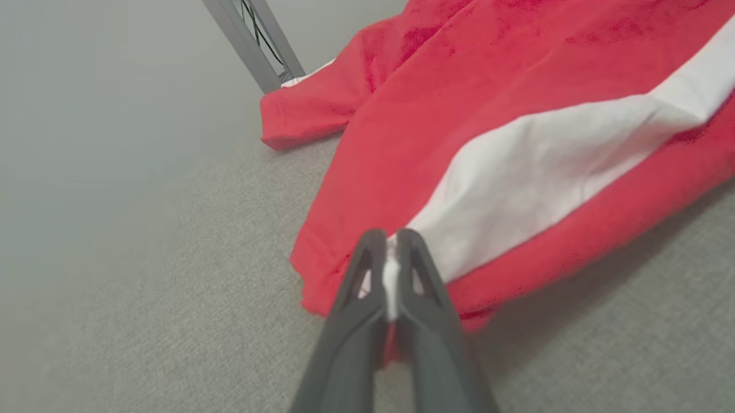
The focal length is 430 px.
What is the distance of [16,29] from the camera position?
1.685 feet

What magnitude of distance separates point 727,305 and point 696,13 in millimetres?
132

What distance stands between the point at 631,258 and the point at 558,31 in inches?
5.25

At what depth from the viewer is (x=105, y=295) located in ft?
0.92

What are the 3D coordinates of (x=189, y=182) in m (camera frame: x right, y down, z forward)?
(-0.139, -0.018, 0.346)

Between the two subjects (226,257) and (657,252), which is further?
(226,257)

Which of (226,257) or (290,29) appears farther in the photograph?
(290,29)

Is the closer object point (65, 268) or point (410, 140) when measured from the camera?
point (410, 140)

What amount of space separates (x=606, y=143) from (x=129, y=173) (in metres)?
0.66

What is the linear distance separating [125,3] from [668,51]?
1.966 ft

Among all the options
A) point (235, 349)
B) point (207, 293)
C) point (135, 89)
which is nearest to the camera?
point (235, 349)

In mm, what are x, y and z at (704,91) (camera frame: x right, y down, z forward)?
(129, -44, 152)

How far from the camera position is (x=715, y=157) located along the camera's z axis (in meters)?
0.14

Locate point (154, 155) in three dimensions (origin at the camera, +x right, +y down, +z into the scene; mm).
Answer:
(-311, -74, 647)

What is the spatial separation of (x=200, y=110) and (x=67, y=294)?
39.8cm

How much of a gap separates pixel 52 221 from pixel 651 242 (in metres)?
0.73

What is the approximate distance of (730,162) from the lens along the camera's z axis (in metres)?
0.15

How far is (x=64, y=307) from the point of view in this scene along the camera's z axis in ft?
0.97

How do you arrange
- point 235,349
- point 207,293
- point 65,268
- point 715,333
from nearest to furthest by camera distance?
point 715,333 → point 235,349 → point 207,293 → point 65,268

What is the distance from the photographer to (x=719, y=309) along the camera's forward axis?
0.13 metres

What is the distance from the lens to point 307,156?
11.21 inches

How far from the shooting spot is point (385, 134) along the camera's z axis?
0.694 ft

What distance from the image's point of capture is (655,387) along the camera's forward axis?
4.86 inches
